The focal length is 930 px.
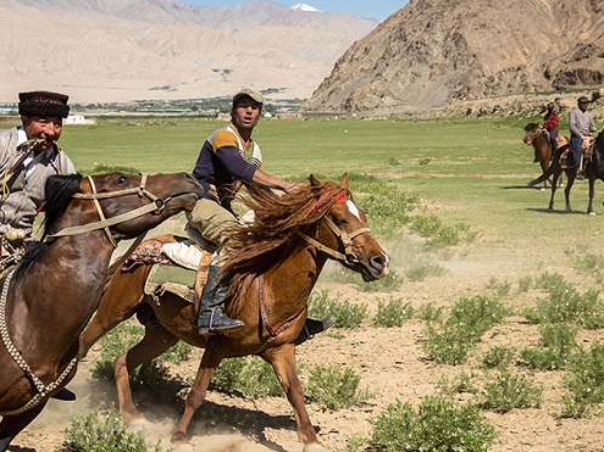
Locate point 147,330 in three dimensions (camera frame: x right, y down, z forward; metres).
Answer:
(-1.47, 1.00, 8.79)

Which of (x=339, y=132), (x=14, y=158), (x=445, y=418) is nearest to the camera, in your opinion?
(x=14, y=158)

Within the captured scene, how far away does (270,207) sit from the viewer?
24.8ft

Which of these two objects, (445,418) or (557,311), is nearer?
(445,418)

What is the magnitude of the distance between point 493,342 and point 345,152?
39.7 metres

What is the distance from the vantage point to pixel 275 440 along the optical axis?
827 cm

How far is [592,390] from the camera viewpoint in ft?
29.7

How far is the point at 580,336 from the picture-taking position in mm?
11943

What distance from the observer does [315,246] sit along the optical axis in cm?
772

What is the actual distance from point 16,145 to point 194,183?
4.19 feet

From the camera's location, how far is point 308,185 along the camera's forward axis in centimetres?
774

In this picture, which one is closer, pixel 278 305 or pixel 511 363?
pixel 278 305

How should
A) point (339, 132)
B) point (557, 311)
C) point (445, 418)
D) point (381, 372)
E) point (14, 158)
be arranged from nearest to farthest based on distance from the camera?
point (14, 158) < point (445, 418) < point (381, 372) < point (557, 311) < point (339, 132)

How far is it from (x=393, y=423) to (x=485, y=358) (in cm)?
323

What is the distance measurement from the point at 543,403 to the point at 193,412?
11.8 feet

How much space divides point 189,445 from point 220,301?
1.25 m

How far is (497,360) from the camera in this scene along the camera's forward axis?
34.8 ft

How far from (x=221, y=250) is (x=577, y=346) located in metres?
4.92

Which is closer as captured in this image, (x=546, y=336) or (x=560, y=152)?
(x=546, y=336)

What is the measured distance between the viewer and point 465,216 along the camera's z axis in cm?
2371

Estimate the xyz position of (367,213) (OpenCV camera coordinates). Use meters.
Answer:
(1.57, -0.29, 22.30)

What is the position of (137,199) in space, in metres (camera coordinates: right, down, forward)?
(-1.06, -0.17, 5.96)

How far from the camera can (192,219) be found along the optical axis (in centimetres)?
787
